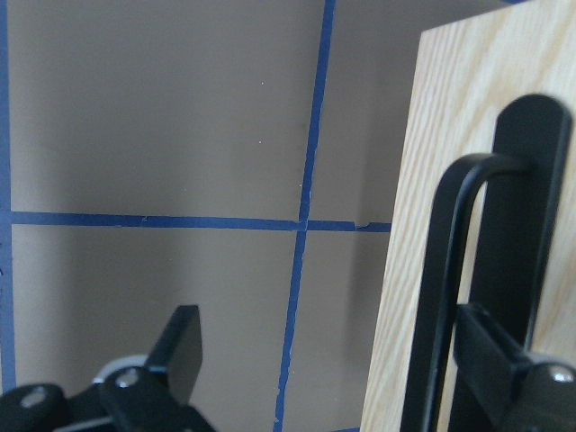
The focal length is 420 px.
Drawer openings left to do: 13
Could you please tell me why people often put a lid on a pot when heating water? A lid keeps heat in, so the water boils sooner.
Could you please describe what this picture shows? A dark gripper is close to a black handle mounted on a light wooden panel, with a grey surface marked by blue lines behind it.
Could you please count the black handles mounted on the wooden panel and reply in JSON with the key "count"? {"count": 1}
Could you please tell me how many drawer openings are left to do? 13 drawer openings
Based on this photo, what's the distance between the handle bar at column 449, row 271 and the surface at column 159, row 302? Best guess: 28.4 centimetres.
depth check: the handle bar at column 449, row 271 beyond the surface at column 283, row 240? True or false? False.
